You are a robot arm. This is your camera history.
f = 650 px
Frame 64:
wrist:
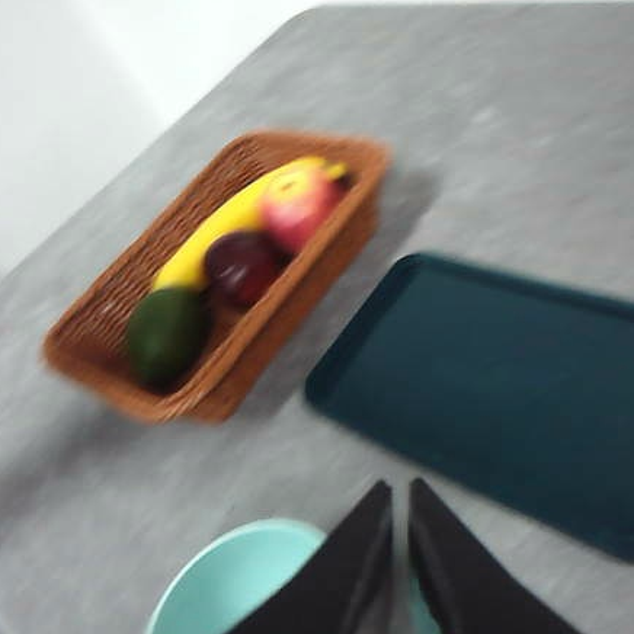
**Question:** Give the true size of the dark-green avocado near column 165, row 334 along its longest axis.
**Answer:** approximately 84 millimetres

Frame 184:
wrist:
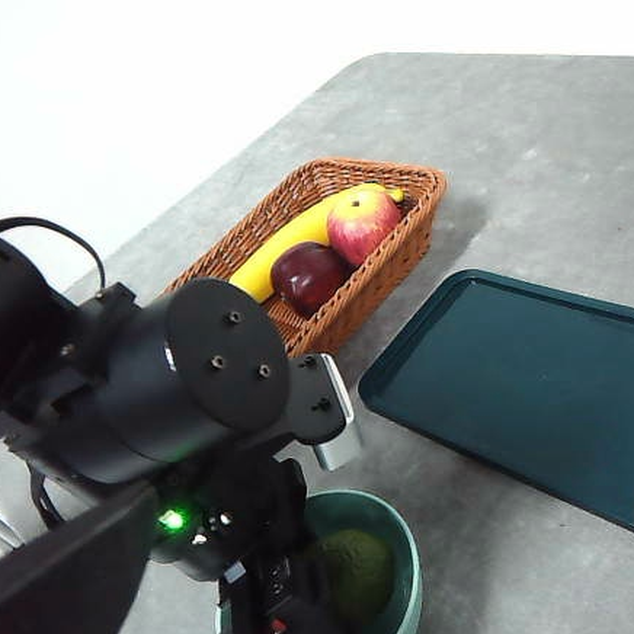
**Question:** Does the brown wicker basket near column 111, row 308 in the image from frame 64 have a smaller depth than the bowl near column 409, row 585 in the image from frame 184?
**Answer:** no

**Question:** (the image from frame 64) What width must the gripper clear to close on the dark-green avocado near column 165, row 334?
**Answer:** approximately 60 millimetres

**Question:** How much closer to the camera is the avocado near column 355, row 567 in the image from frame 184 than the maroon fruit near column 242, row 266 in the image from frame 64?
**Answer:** 147 millimetres

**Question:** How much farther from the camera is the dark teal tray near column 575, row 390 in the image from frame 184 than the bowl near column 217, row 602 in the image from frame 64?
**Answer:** 88 millimetres

